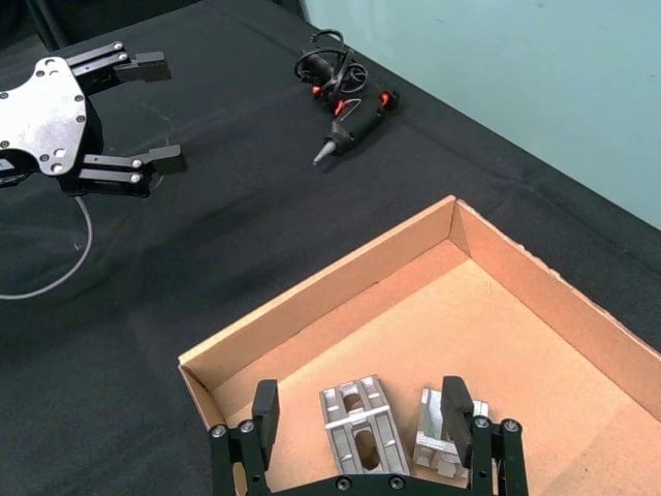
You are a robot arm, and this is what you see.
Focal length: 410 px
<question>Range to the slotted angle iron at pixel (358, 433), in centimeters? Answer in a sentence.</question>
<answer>Seen from the camera, the slotted angle iron at pixel (358, 433) lies at a depth of 20.5 centimeters.</answer>
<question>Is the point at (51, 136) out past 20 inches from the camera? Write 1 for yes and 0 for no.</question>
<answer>0</answer>
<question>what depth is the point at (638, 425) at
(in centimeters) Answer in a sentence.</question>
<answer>Measured from the camera, the point at (638, 425) is 21.4 centimeters away.</answer>
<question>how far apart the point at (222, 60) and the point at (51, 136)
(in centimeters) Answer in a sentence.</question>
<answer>Between the point at (222, 60) and the point at (51, 136), the distance is 32.1 centimeters.</answer>
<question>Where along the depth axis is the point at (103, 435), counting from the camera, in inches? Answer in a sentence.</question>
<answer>The point at (103, 435) is at a depth of 9.3 inches.</answer>
